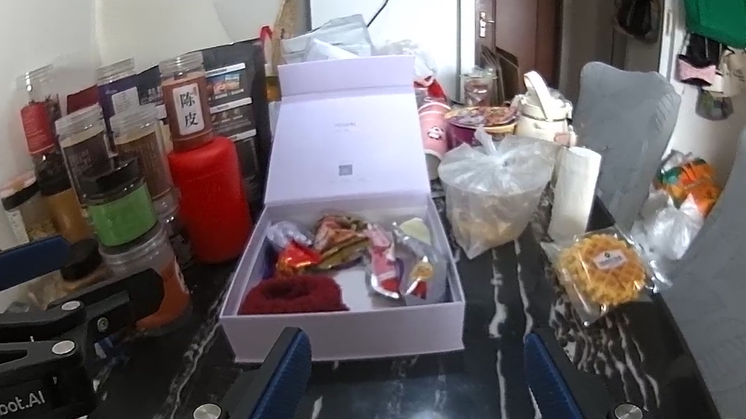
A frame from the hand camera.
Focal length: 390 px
Please check if the tied plastic bag at (495, 186)'s width goes beyond 61 millimetres.
Answer: Yes
Can you tell me whether the paper roll or the box at (346, 151) is closer to the camera?
Answer: The paper roll
What is the direct line distance between the box at (346, 151) and the tied plastic bag at (495, 186)? No need to be exact. Don't use digits.
Answer: Two hundred twenty millimetres
